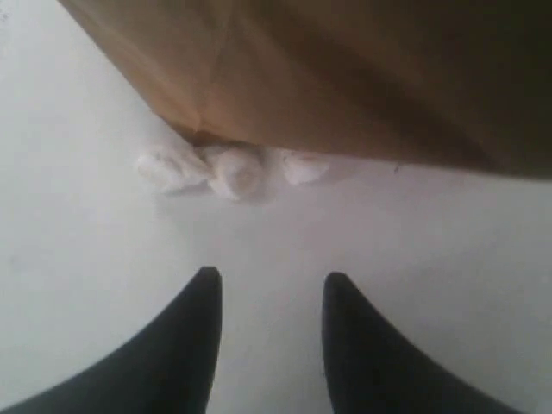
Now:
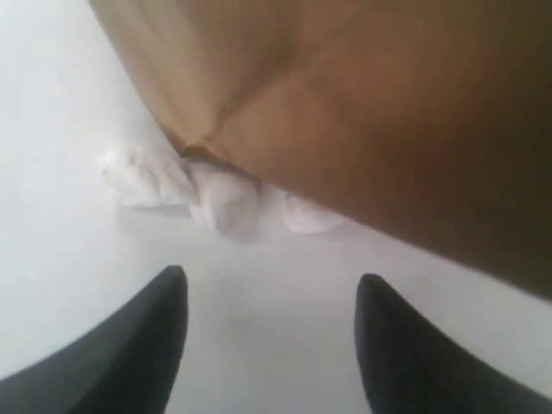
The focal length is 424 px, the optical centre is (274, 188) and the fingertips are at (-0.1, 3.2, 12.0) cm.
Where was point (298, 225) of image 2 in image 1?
[296, 178]
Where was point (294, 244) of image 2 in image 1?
[298, 196]
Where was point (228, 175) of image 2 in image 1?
[233, 150]
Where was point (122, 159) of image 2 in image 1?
[151, 157]
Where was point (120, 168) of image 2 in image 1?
[150, 165]
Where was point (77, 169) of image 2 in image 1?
[119, 174]
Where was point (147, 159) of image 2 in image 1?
[169, 154]
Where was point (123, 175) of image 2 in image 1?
[154, 170]
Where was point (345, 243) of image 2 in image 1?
[342, 185]
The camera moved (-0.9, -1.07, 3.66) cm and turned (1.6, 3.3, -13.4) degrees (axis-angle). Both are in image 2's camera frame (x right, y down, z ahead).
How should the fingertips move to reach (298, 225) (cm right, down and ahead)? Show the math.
In image 1: (296, 178)
Lens distortion: small
Corrected for the turn = (296, 178) rotated by (-1.6, -3.3, 13.4) degrees = (272, 192)
Parallax in y = 192 - 225 = -33 px
Pixels from centre = 192 - 188 = 4 px
Depth = (focal length × move down - pixels from centre × move ahead) / parallax = (424 × (-1.07) - 4 × 3.66) / (-33) = (-453.68 - 14.64) / (-33) = -468.32 / (-33) = 14.2 cm
Right of the camera = (x - centre x) × depth / focal length = (298 - 274) × 14.2 / 424 = 0.8 cm
Down from the camera = (y - centre y) × depth / focal length = (225 - 188) × 14.2 / 424 = 1.2 cm
From the fingertips = (right, down, depth) - fingertips = (0.8, 1.2, 14.2) - (-0.1, 3.2, 12.0) = (0.9, -2.0, 2.2) cm
Between the fingers? no
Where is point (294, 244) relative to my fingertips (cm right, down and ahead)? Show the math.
In image 1: (298, 196)
Lens distortion: small
Corrected for the turn = (298, 196) rotated by (-1.6, -3.3, 13.4) degrees = (270, 210)
Parallax in y = 210 - 244 = -34 px
Pixels from centre = 210 - 188 = 22 px
Depth = (focal length × move down - pixels from centre × move ahead) / parallax = (424 × (-1.07) - 22 × 3.66) / (-34) = (-453.68 - 80.52) / (-34) = -534.2 / (-34) = 15.7 cm
Right of the camera = (x - centre x) × depth / focal length = (294 - 274) × 15.7 / 424 = 0.7 cm
Down from the camera = (y - centre y) × depth / focal length = (244 - 188) × 15.7 / 424 = 2.1 cm
From the fingertips = (right, down, depth) - fingertips = (0.7, 2.1, 15.7) - (-0.1, 3.2, 12.0) = (0.8, -1.1, 3.7) cm
Between the fingers? no
